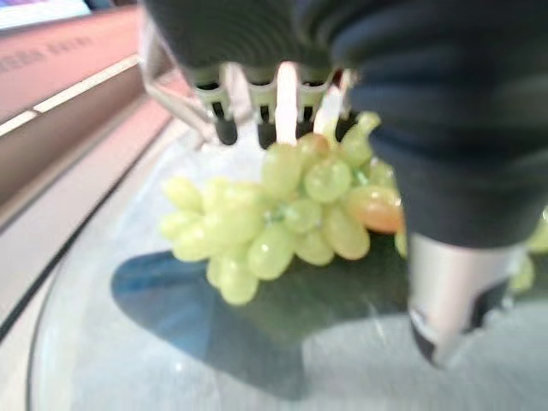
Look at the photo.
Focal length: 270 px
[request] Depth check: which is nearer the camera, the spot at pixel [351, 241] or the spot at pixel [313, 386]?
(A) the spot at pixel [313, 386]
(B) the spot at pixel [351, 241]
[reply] A
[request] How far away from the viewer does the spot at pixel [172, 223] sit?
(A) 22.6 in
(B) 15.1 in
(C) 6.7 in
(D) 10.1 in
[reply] C
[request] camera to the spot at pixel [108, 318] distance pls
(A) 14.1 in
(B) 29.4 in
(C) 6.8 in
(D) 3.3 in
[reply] C
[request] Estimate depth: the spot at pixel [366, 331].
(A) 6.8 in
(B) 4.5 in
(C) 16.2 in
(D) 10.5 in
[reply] B
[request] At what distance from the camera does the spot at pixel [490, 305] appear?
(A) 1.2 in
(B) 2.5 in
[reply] B
